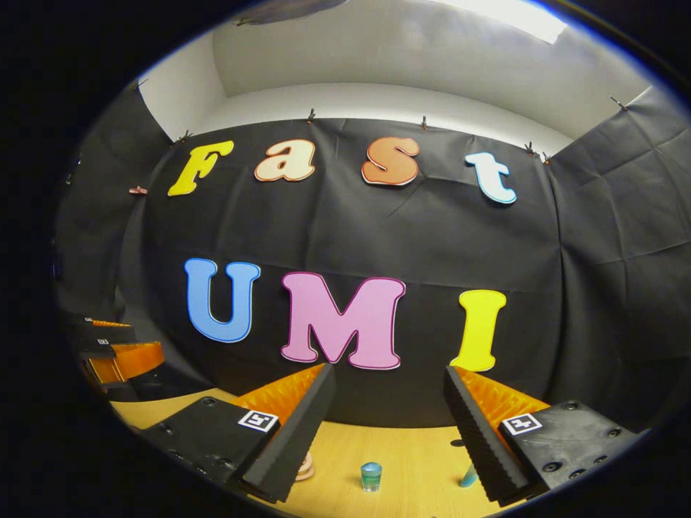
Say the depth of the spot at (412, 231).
66.3 centimeters
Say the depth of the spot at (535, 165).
74.0 centimeters
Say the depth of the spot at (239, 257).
67.6 centimeters
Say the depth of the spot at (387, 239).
66.0 centimeters
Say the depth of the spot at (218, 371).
68.0 centimeters
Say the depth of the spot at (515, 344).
53.4 centimeters
